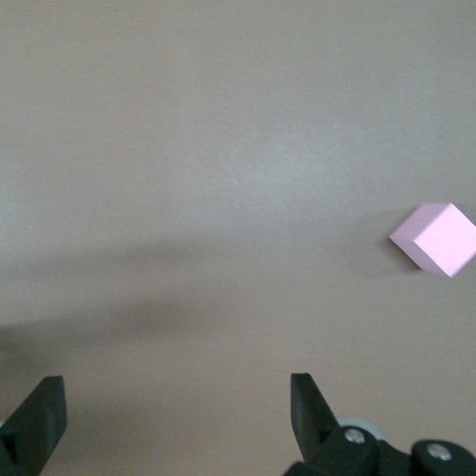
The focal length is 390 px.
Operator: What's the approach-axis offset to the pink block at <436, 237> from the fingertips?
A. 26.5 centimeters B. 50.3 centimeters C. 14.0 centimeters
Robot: A
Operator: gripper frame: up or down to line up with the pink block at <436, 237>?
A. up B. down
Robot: A
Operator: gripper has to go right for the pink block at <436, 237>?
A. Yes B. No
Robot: A
